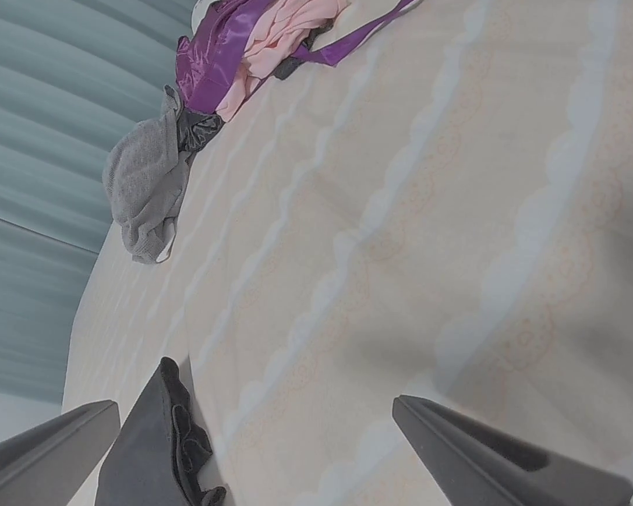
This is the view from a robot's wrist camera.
Seen from the camera, the spot at [133, 156] lies at a depth of 15.7 inches.
The spot at [220, 474] appears at a camera distance of 6.8 inches.
The distance between the lens and the spot at [468, 148] is 5.4 inches.
The camera sees the spot at [36, 309] at a depth of 53.6 inches.
The spot at [350, 43] lies at roughly 8.6 inches from the camera.
The estimated distance from the spot at [220, 474] to the spot at [36, 309] is 81.1 inches.
The spot at [467, 141] has a depth from the camera of 5.5 inches.
The range from the camera to the spot at [179, 254] is 13.8 inches.
